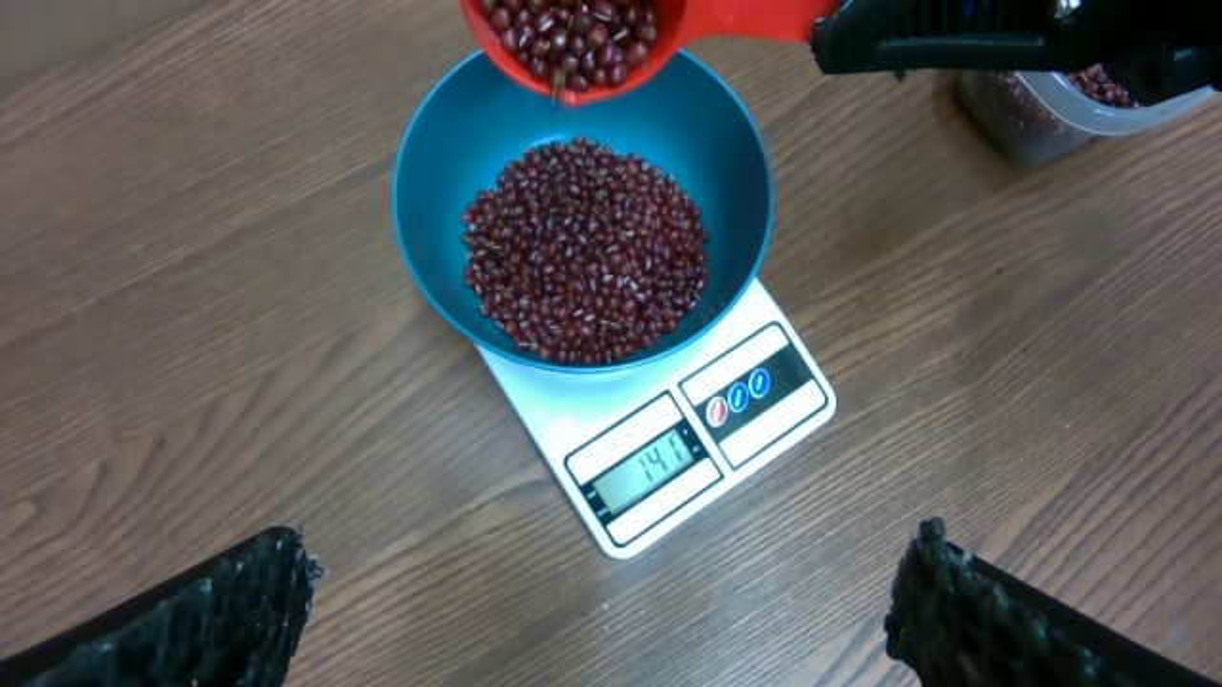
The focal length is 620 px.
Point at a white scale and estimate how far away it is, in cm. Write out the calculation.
Pixel: (655, 432)
Opposite edges: (547, 460), (780, 311)
Size in the image = sqrt((780 - 547)^2 + (460 - 311)^2) = 277 px
Real size: about 15.2 cm
Distance = focal length * real size / size in the image = 620 * 15.2 / 277 = 34.0 cm
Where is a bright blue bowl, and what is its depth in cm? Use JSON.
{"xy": [680, 123], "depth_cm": 31.9}
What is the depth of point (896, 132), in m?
0.406
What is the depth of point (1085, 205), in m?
0.399
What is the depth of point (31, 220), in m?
0.364
